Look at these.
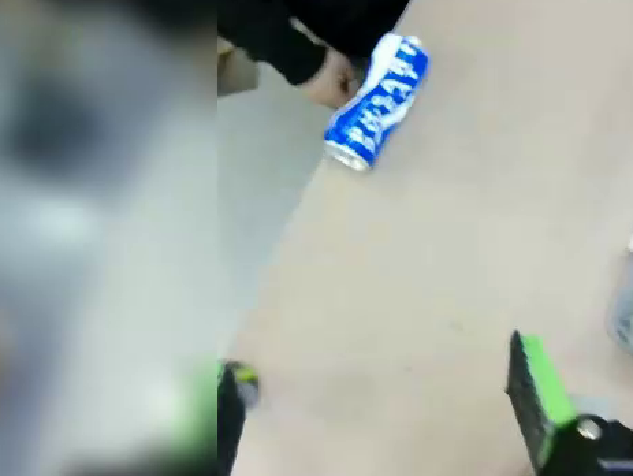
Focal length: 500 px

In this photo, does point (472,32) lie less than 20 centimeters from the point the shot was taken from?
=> No.
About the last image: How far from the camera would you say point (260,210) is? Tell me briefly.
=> 152.4 centimeters or so.
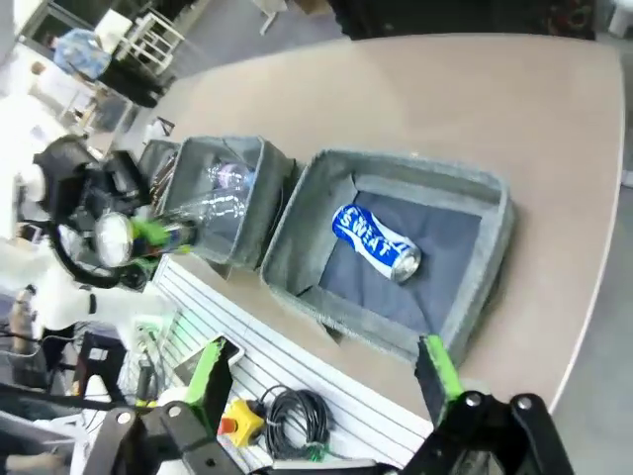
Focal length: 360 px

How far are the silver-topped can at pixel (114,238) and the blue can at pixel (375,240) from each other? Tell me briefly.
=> Best guess: 30.2 centimeters.
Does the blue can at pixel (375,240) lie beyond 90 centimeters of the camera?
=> No.
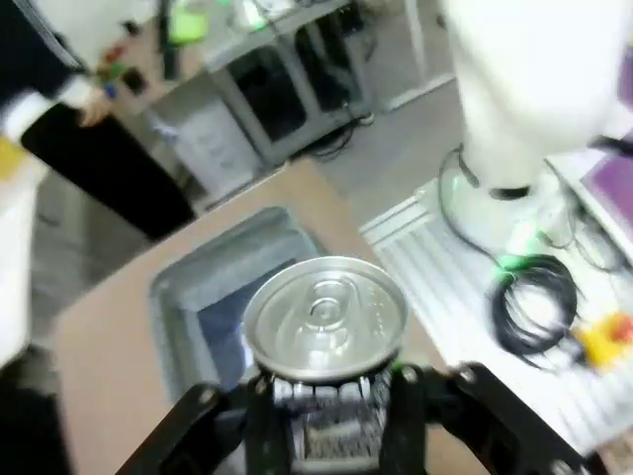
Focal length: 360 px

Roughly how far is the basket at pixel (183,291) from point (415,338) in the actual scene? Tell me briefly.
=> Around 31.3 centimeters.
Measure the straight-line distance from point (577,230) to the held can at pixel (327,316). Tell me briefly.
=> Around 58.2 centimeters.
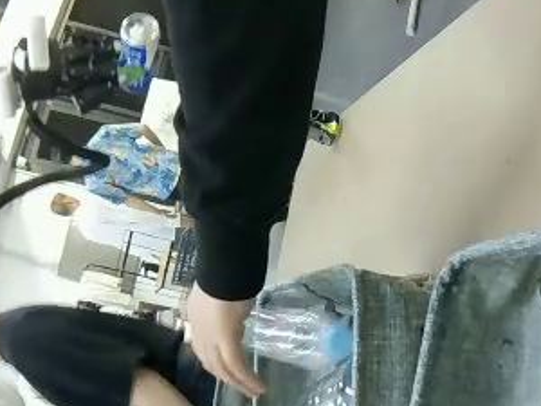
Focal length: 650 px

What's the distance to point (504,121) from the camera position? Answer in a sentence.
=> It's about 54.5 centimeters away.
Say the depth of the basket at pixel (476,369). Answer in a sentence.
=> The basket at pixel (476,369) sits about 41.9 centimeters away.
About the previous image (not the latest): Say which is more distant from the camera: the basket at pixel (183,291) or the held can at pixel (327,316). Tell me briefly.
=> the basket
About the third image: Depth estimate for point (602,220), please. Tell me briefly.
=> 45.4 centimeters, roughly.
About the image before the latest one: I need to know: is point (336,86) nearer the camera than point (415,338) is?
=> No.
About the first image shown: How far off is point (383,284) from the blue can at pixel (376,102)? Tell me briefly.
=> Best guess: 16.7 centimeters.
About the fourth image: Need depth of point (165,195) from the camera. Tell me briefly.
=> Maybe 470.1 centimeters.
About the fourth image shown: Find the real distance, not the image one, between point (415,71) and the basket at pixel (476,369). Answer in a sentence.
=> They're about 46.3 centimeters apart.
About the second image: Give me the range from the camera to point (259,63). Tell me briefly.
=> 89.7 centimeters from the camera.
